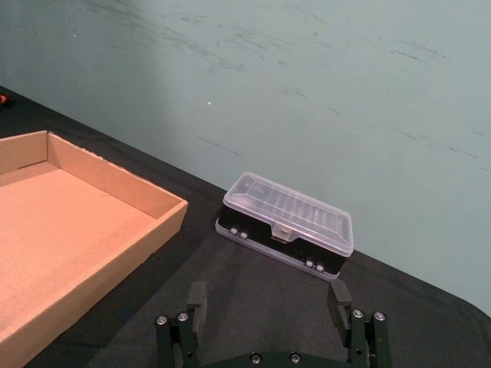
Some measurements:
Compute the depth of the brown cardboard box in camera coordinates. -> 30 centimeters
